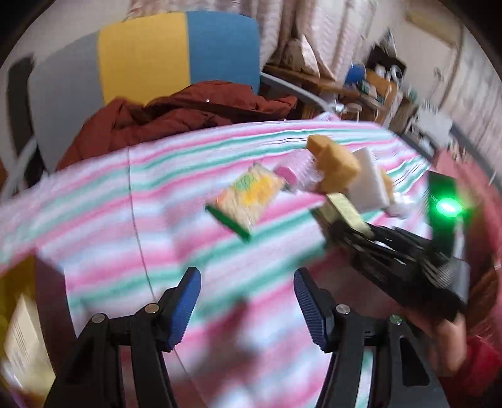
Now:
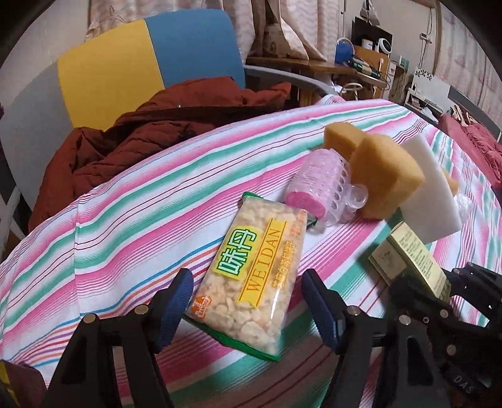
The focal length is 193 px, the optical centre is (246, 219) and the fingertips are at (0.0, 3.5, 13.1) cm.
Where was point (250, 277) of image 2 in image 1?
[248, 195]
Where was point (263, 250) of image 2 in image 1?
[257, 187]
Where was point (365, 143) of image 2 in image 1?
[326, 146]
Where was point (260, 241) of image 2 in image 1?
[258, 183]
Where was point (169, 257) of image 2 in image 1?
[205, 188]
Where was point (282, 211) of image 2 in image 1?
[272, 174]
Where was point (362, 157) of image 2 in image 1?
[324, 154]
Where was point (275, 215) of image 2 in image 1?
[268, 175]
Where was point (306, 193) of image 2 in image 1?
[287, 168]
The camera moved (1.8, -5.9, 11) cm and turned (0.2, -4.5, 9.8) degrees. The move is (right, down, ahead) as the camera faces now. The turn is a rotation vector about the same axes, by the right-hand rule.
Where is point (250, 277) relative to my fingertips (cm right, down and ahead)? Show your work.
In image 1: (248, 195)
Lens distortion: small
Corrected for the turn = (248, 195) rotated by (-0.2, 4.5, -9.8) degrees = (259, 194)
Disparity in y = 194 − 277 = -83 px
Pixels from centre = 194 − 219 = -25 px
Depth = (focal length × move down − pixels from centre × move ahead) / disparity = (193 × (-5.9) − (-25) × 11) / (-83) = (-1138.7 − (-275)) / (-83) = -863.7 / (-83) = 10.4 cm
Right of the camera ≈ 0.2 cm
Down from the camera ≈ 3.3 cm
From the fingertips = (right, down, depth) − fingertips = (0.2, 3.3, 10.4) − (0.0, 3.5, 13.1) = (0.2, -0.2, -2.7) cm
Between the fingers? maybe
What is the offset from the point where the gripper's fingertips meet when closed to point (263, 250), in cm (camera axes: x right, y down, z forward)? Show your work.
In image 1: (257, 187)
Lens distortion: small
Corrected for the turn = (257, 187) rotated by (-0.2, 4.5, -9.8) degrees = (267, 185)
Disparity in y = 185 − 250 = -65 px
Pixels from centre = 185 − 219 = -34 px
Depth = (focal length × move down − pixels from centre × move ahead) / disparity = (193 × (-5.9) − (-34) × 11) / (-65) = (-1138.7 − (-374)) / (-65) = -764.7 / (-65) = 11.8 cm
Right of the camera = (x − centre x) × depth / focal length = (263 − 246) × 11.8 / 193 = 1.0 cm
Down from the camera = (y − centre y) × depth / focal length = (250 − 219) × 11.8 / 193 = 1.9 cm
From the fingertips = (right, down, depth) − fingertips = (1.0, 1.9, 11.8) − (0.0, 3.5, 13.1) = (1.0, -1.6, -1.3) cm
Between the fingers? maybe
